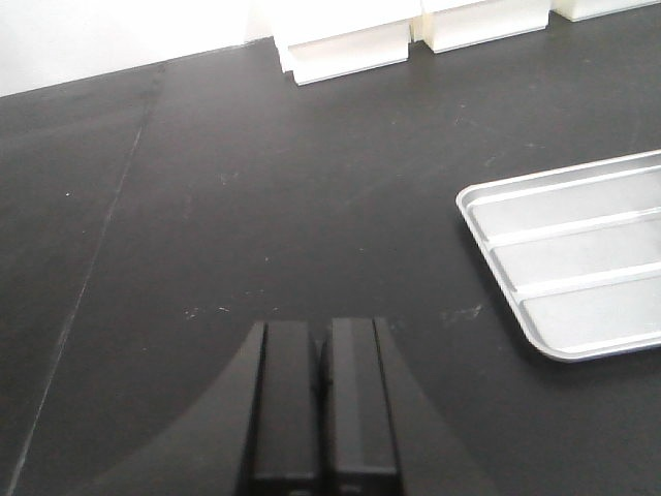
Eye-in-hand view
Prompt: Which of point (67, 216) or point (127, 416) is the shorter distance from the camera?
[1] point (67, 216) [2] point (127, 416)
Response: [2] point (127, 416)

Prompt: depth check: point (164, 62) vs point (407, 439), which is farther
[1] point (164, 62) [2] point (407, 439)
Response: [1] point (164, 62)

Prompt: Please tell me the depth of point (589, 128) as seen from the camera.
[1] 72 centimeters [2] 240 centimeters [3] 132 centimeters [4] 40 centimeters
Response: [4] 40 centimeters

